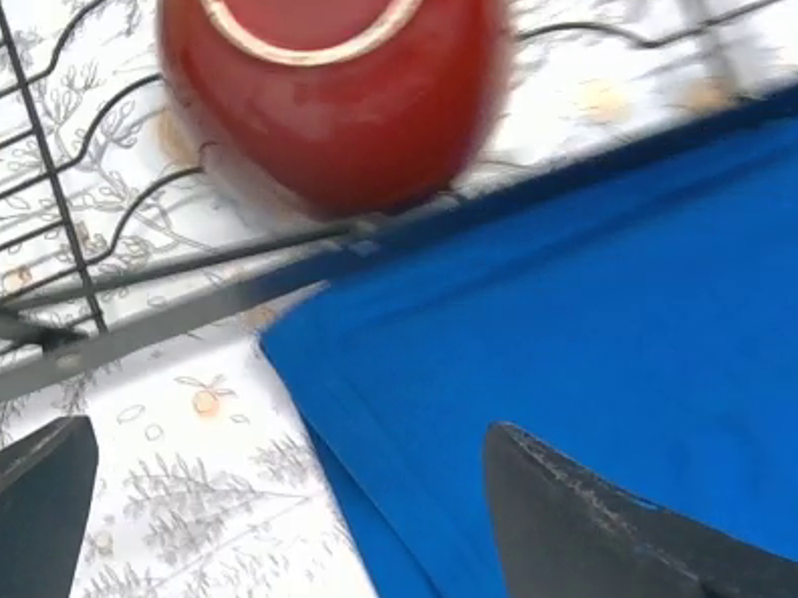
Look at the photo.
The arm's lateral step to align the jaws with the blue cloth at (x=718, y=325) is 14.0 centimetres right.
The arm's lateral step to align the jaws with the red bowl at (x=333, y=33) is 1.1 centimetres right.
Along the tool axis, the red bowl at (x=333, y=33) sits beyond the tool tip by 10.7 centimetres.
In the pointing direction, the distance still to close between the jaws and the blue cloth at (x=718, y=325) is 8.8 centimetres.
